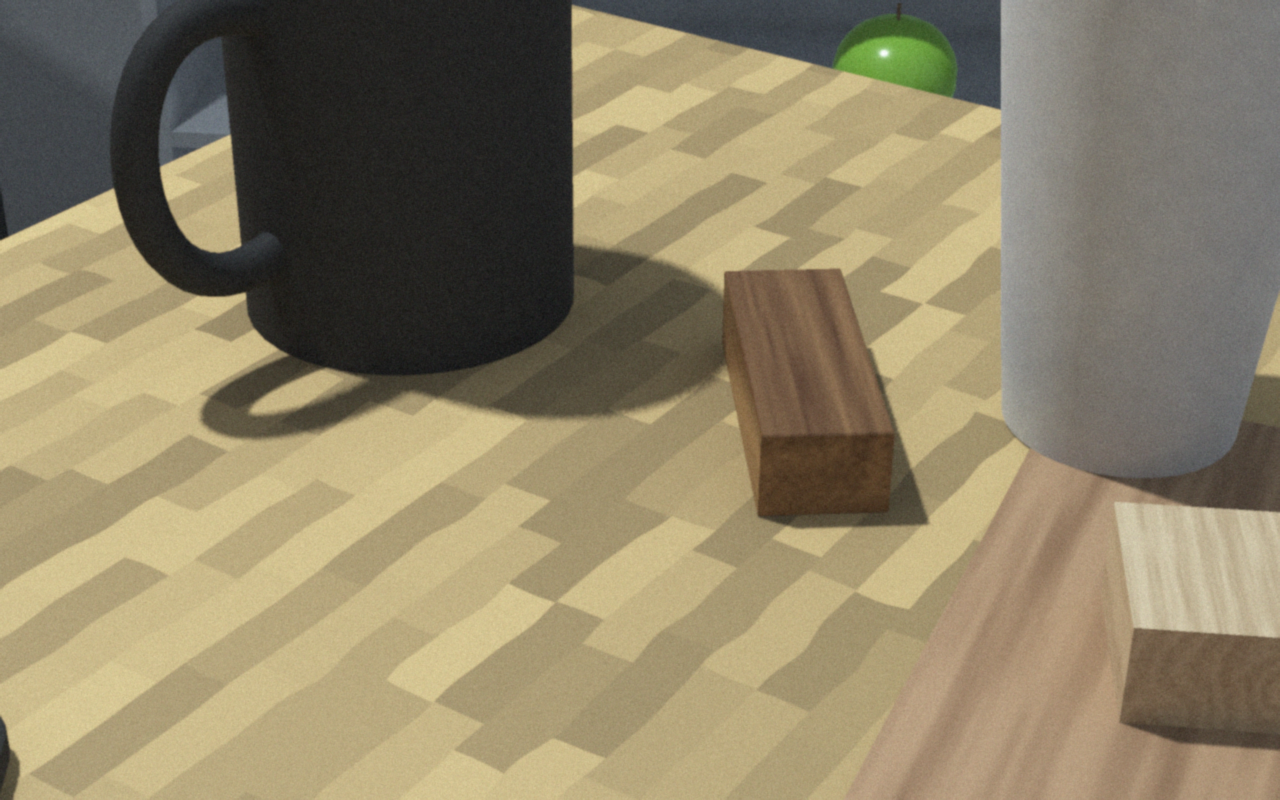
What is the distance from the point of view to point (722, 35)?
1.45 m

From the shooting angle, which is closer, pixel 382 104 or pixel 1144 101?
pixel 1144 101

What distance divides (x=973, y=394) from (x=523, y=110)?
0.12 metres

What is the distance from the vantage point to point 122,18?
7.967 feet

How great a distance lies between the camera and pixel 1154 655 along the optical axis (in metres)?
0.36

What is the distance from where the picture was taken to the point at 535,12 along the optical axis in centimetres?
45.0

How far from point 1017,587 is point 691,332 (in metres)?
0.12

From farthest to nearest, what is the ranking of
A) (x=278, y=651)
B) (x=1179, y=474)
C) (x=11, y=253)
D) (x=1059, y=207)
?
(x=11, y=253) > (x=1179, y=474) > (x=1059, y=207) > (x=278, y=651)

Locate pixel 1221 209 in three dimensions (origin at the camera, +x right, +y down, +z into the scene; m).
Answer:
(0.111, -0.036, 0.403)

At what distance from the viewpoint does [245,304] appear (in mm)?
505

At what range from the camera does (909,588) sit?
40.7 centimetres

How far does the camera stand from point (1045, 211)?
418 millimetres

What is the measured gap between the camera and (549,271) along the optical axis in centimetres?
48.5

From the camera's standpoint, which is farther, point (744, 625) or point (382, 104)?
point (382, 104)

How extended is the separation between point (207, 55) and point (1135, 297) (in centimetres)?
104.5

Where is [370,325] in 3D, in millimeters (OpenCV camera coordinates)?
(-60, -17, 470)

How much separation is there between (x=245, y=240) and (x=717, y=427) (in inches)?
4.64
